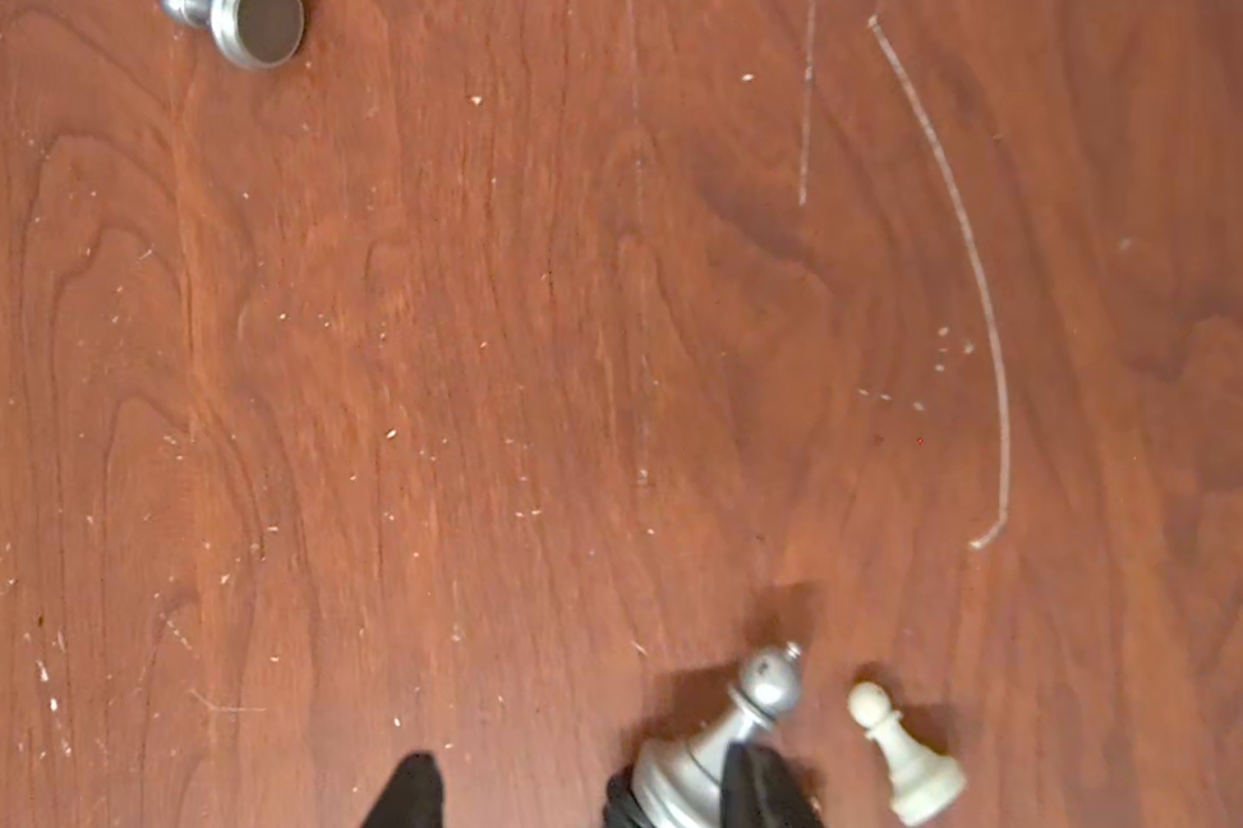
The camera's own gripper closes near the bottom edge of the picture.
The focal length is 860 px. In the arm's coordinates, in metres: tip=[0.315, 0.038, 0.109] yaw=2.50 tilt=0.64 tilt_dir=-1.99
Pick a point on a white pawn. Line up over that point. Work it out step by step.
White pawn: at (931, 780)
Where the gripper would land: (676, 635)
Error right in the image ≈ 0.051 m
Error up in the image ≈ -0.021 m
Image right, in the arm's axes = (cos(yaw), sin(yaw)) = (cos(2.50), sin(2.50)) = (-0.801, 0.598)
Image up, in the arm's axes = (-sin(yaw), cos(yaw)) = (-0.598, -0.801)
Move = error right × image right + error up × image up = 0.051 × (-0.801, 0.598) + (-0.021) × (-0.598, -0.801) = (-0.028, 0.047) m
Target = tip + move = (0.315, 0.038) + (-0.028, 0.047) = (0.287, 0.085) m
Length of the move = √((-0.028)² + 0.047²) = 0.055 m
Lined up before moving (within 0.02 m)? 0.055 ≥ 0.02, so no
